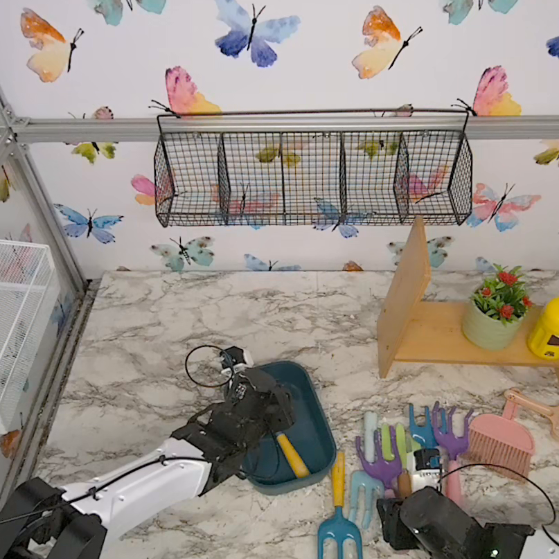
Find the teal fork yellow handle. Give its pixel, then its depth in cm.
(339, 530), 85.2 cm
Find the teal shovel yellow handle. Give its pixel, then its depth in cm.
(300, 469), 91.3 cm
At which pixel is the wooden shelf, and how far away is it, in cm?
(412, 330), 104.7 cm
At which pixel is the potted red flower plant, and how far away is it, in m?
(498, 307), 0.921 m
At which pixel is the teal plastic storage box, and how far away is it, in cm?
(312, 435), 96.6 cm
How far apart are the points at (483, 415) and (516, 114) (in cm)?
56.6
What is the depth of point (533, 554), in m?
0.592
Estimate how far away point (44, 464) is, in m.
0.948
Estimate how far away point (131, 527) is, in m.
0.522
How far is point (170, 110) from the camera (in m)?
0.956
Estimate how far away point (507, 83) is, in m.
0.920
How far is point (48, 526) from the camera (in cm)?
48.2
